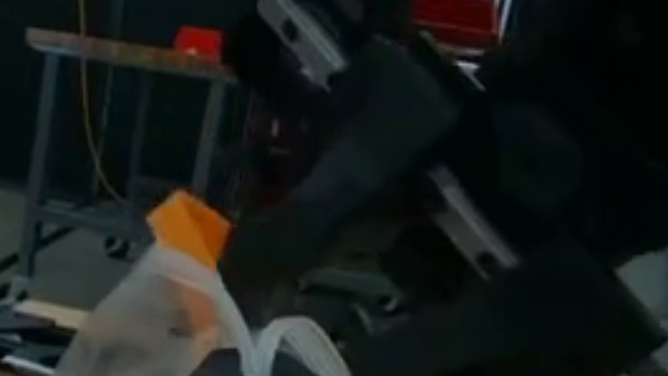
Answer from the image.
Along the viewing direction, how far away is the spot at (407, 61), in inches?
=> 7.8 inches
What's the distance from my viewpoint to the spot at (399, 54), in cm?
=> 19.9 centimeters
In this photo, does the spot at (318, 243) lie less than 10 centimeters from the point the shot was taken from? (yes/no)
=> no
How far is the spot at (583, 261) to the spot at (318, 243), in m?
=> 0.055 meters
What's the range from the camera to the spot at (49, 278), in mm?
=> 3051 millimeters
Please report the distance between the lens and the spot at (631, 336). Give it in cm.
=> 17.7 centimeters
